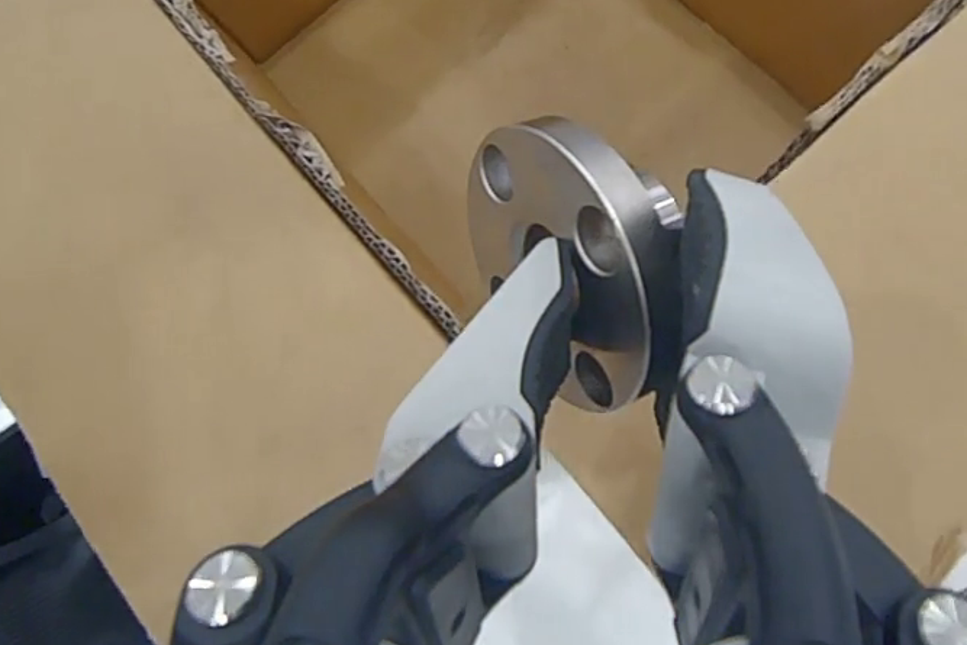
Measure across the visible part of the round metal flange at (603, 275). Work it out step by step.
Physical span ≈ 5.5 cm
Opposite edges: (504, 127), (659, 358)
Span in the image = sqrt((659 - 504)^2 + (358 - 127)^2) = 278 px
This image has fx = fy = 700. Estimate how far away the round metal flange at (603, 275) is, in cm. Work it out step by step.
Distance from the camera = focal length * physical span / span in the image = 700 * 5.5 / 278 = 13.8 cm
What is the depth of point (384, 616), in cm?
7.0
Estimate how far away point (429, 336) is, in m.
0.227
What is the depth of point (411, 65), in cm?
42.9
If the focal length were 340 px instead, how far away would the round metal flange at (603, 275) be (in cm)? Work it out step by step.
Distance from the camera = focal length * physical span / span in the image = 340 * 5.5 / 278 = 6.7 cm
